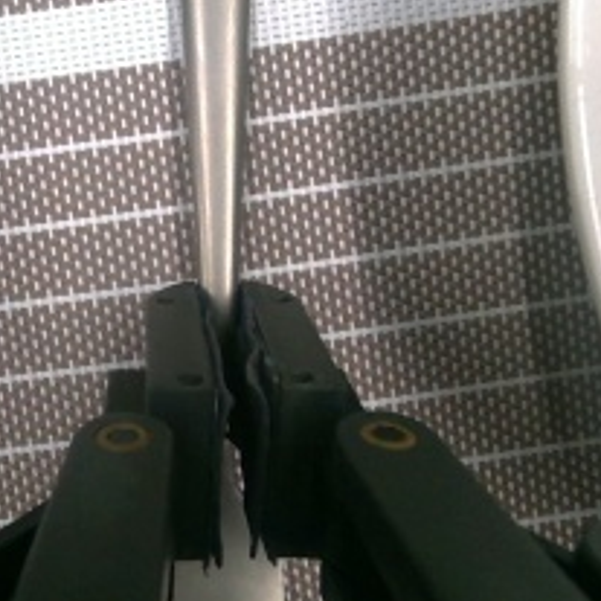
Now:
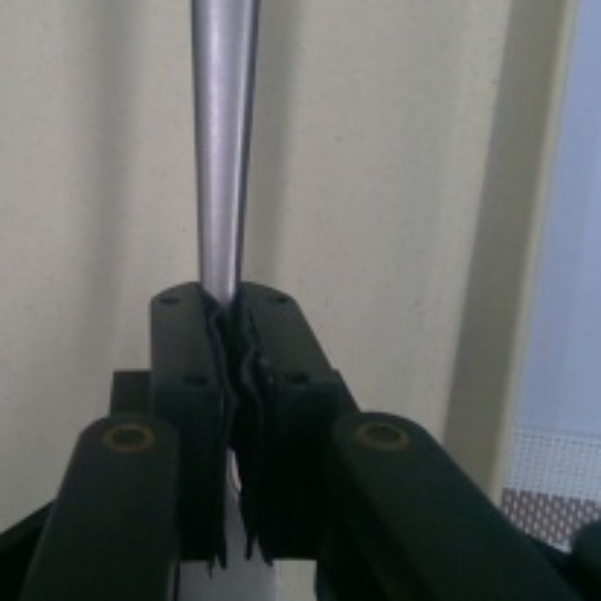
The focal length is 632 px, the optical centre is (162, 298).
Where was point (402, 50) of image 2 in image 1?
out of view
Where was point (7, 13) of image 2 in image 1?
out of view
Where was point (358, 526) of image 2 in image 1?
on the gripper
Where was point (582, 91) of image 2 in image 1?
out of view
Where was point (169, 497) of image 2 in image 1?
on the gripper
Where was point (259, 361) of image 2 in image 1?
on the gripper
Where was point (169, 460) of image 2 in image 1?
on the gripper
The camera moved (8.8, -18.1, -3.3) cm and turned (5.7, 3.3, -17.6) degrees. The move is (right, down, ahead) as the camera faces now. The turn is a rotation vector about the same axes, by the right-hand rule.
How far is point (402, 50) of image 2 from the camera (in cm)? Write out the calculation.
In image 1: out of view, so can't triangulate
Depth by eye ≈ 14.6 cm
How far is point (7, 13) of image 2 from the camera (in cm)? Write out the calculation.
In image 1: out of view, so can't triangulate
Depth by eye ≈ 14.3 cm
